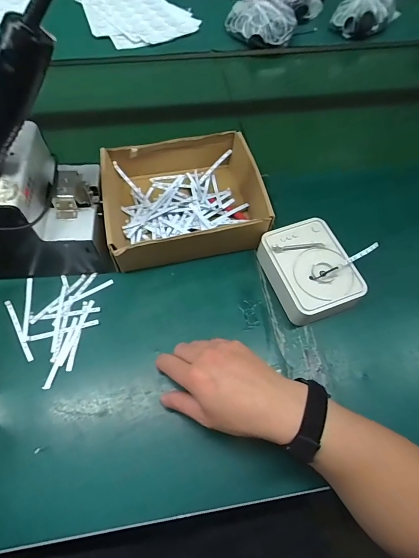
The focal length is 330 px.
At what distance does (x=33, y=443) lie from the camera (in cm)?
35.5

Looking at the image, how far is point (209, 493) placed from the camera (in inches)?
13.71

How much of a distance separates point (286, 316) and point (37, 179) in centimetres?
34.3

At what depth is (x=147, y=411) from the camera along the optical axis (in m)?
0.37

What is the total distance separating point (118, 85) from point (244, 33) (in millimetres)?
311

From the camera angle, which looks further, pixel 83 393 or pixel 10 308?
pixel 10 308

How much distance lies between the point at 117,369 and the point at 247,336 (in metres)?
0.17

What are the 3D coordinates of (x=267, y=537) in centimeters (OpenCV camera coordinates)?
(7.6, 33.7, 42.4)

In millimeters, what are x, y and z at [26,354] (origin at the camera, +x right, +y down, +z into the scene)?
(-222, 92, 397)

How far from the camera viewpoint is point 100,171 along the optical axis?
1.430 feet

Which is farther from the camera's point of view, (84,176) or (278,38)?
(278,38)

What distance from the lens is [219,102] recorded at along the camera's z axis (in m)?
0.68

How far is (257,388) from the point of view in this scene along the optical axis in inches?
11.75

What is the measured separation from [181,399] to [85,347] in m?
0.14

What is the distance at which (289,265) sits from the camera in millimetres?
411

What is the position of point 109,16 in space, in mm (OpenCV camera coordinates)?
(-243, -640, 794)

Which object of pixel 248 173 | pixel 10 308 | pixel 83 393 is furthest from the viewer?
pixel 248 173

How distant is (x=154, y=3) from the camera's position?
83.7 centimetres

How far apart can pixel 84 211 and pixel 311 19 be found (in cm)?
80.3

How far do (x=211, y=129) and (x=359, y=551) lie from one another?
719mm

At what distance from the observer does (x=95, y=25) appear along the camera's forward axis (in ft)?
2.53

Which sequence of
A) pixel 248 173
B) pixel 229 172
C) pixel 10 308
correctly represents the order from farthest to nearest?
pixel 229 172, pixel 248 173, pixel 10 308

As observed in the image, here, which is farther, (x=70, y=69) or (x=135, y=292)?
(x=70, y=69)
